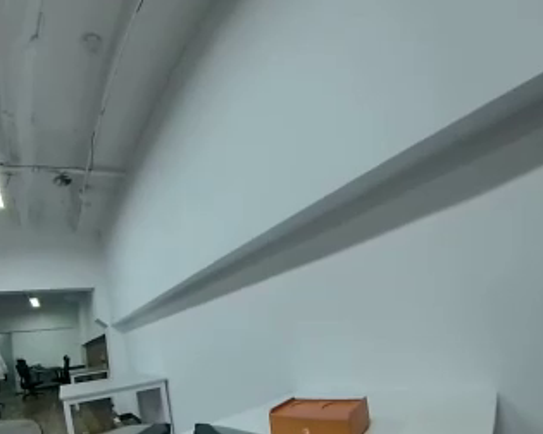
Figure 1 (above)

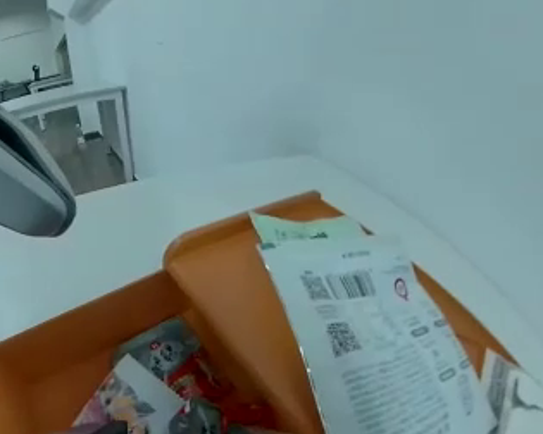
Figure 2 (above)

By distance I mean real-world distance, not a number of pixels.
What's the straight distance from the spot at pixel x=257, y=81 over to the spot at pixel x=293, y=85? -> ~13 centimetres
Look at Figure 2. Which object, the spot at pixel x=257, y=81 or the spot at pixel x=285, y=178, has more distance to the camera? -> The spot at pixel x=257, y=81 is farther.
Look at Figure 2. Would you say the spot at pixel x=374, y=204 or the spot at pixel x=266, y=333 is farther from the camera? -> The spot at pixel x=374, y=204 is deeper.
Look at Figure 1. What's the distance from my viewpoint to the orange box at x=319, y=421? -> Approximately 57 centimetres.
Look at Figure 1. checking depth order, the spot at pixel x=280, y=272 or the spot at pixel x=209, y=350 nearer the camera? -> That would be the spot at pixel x=280, y=272.
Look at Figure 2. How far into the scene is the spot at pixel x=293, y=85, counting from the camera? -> It's roughly 60 centimetres from the lens.
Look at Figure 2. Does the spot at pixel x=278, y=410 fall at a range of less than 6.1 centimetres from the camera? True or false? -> false
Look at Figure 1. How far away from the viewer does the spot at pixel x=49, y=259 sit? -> Approximately 307 centimetres.
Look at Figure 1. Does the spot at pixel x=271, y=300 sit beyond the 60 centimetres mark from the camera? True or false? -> true
